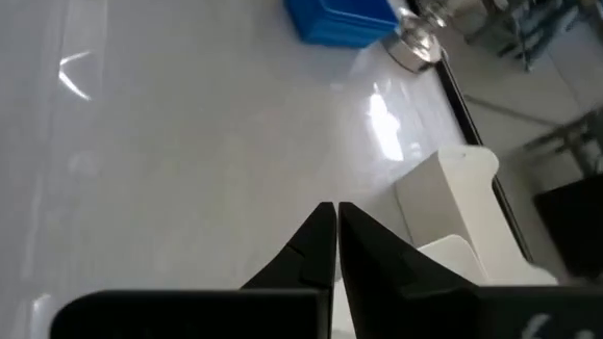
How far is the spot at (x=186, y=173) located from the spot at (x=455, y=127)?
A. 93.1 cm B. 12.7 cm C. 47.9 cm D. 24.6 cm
C
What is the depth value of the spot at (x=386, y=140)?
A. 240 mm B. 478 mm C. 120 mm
B
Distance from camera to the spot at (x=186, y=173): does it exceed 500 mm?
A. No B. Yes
A
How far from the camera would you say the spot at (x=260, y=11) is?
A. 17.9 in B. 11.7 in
A
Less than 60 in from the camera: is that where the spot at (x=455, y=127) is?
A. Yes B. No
A
